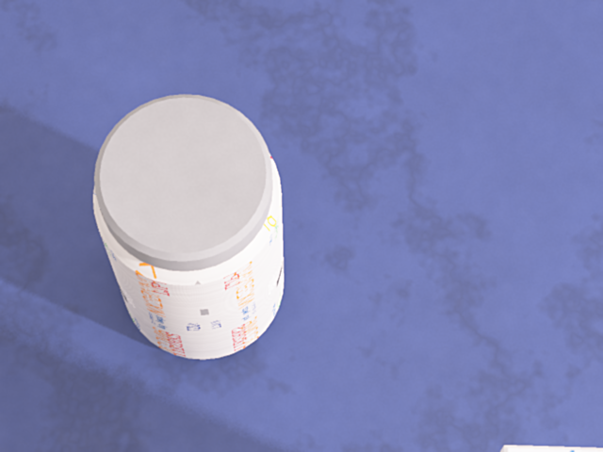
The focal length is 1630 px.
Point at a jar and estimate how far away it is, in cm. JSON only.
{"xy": [192, 224], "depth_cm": 51.5}
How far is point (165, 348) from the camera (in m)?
0.620
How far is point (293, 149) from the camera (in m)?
0.656
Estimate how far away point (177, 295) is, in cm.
54.1
